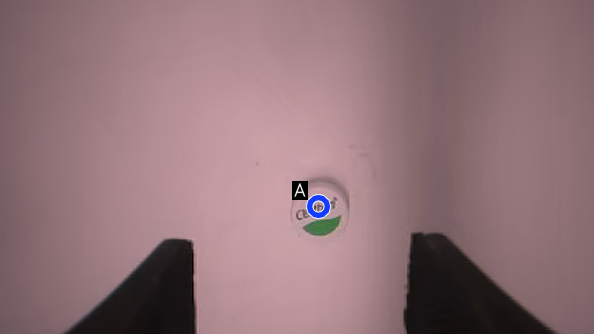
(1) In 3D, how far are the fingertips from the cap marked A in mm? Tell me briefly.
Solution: Around 204mm, I'd say.
